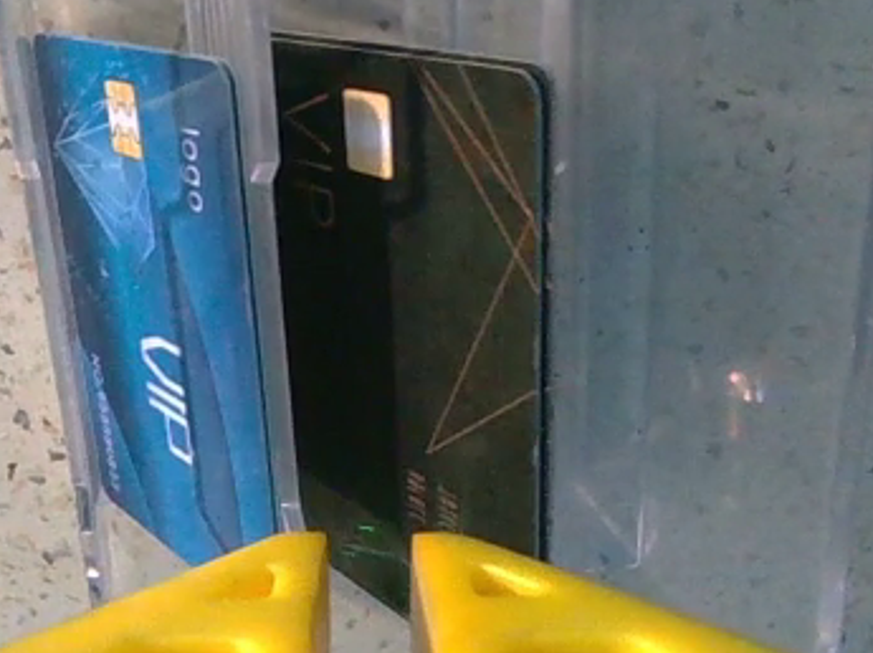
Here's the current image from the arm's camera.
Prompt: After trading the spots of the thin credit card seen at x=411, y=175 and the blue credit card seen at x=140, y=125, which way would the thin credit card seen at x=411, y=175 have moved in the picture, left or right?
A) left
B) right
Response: A)

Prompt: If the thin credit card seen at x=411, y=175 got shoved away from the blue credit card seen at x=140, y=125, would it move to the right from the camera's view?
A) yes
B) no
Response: A)

